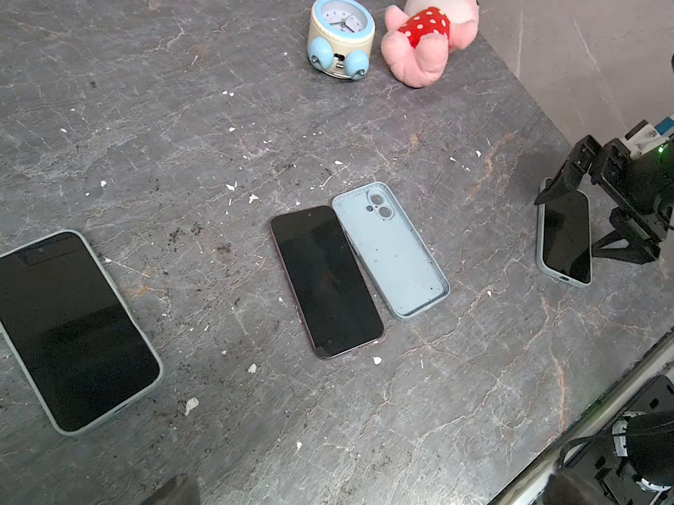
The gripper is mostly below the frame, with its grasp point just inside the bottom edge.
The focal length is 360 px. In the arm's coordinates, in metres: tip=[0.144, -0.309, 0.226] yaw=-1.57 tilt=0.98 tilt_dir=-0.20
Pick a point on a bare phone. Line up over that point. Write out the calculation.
Bare phone: at (326, 283)
Spot straight below the gripper: (293, 498)
Error right in the picture: about 0.013 m
Error up in the picture: about 0.175 m
Picture right, in the arm's axes = (cos(yaw), sin(yaw)) = (cos(-1.57), sin(-1.57)) = (0.001, -1.000)
Picture up, in the arm's axes = (-sin(yaw), cos(yaw)) = (1.000, 0.001)
Move = error right * picture right + error up * picture up = 0.013 * (0.001, -1.000) + 0.175 * (1.000, 0.001) = (0.175, -0.013) m
Goal = tip + move = (0.144, -0.309) + (0.175, -0.013) = (0.319, -0.322) m
Length of the move = sqrt(0.175^2 + (-0.013)^2) = 0.175 m
Lined up already (within 0.02 m)? 0.175 >= 0.02, so no
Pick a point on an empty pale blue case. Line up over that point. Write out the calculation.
Empty pale blue case: at (392, 249)
Spot straight below the gripper: (293, 498)
Error right in the picture: about 0.085 m
Error up in the picture: about 0.226 m
Picture right, in the arm's axes = (cos(yaw), sin(yaw)) = (cos(-1.57), sin(-1.57)) = (0.001, -1.000)
Picture up, in the arm's axes = (-sin(yaw), cos(yaw)) = (1.000, 0.001)
Move = error right * picture right + error up * picture up = 0.085 * (0.001, -1.000) + 0.226 * (1.000, 0.001) = (0.226, -0.085) m
Goal = tip + move = (0.144, -0.309) + (0.226, -0.085) = (0.370, -0.394) m
Length of the move = sqrt(0.226^2 + (-0.085)^2) = 0.241 m
Lined up already (within 0.02 m)? 0.241 >= 0.02, so no
